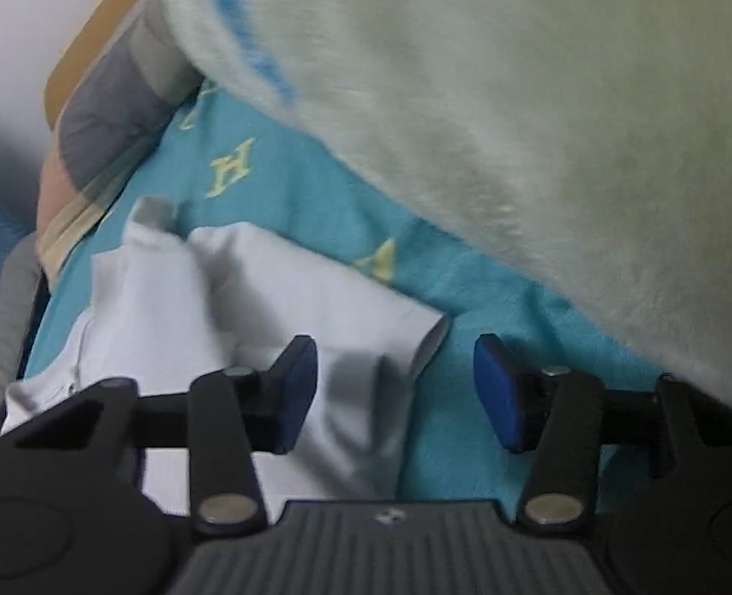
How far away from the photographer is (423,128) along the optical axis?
105 mm

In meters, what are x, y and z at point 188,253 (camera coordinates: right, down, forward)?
(-0.090, -0.021, 0.275)

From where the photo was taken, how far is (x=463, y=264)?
201 millimetres

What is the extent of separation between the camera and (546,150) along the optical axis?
0.072 m

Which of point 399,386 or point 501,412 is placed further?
point 399,386

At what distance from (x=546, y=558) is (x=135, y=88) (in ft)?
2.042

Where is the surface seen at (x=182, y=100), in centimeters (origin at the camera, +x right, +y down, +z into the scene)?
(-20.5, -21.0, 56.3)

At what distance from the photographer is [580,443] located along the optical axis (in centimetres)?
7.4

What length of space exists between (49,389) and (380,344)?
0.396 meters

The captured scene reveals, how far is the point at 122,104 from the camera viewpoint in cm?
55.9

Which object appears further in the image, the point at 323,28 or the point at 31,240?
the point at 31,240

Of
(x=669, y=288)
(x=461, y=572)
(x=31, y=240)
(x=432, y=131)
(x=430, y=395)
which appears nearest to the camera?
(x=461, y=572)

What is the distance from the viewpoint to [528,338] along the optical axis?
16.7cm

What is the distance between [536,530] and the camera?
0.190ft

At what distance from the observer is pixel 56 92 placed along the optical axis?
85.2cm

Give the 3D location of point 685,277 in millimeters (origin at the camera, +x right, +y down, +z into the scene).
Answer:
(42, -1, 65)

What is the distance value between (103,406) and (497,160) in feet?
0.252

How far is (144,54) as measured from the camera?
536 millimetres

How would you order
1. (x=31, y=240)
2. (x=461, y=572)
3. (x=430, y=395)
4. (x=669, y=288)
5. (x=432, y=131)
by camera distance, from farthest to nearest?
(x=31, y=240) → (x=430, y=395) → (x=432, y=131) → (x=669, y=288) → (x=461, y=572)

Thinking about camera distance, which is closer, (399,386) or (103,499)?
(103,499)

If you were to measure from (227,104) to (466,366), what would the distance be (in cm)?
37.5

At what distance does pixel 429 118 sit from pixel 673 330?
0.186ft
